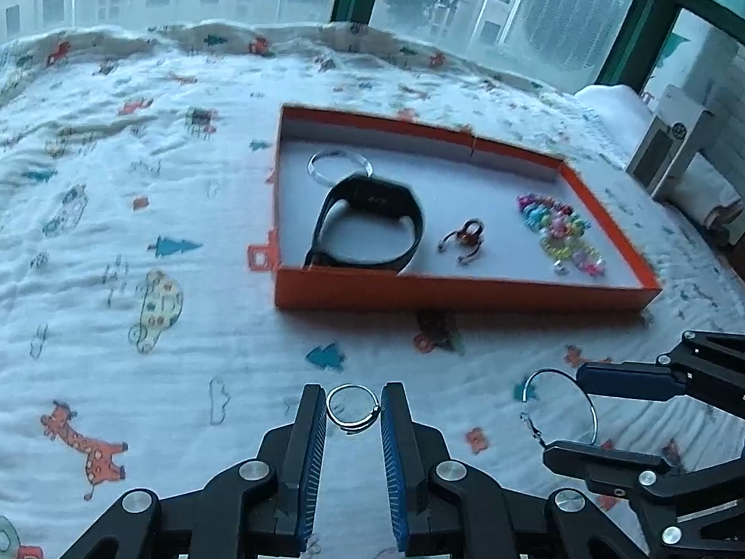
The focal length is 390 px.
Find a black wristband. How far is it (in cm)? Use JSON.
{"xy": [374, 196], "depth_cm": 25.5}
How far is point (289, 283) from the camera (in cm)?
18.6
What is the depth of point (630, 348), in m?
0.24
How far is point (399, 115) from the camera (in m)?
0.40
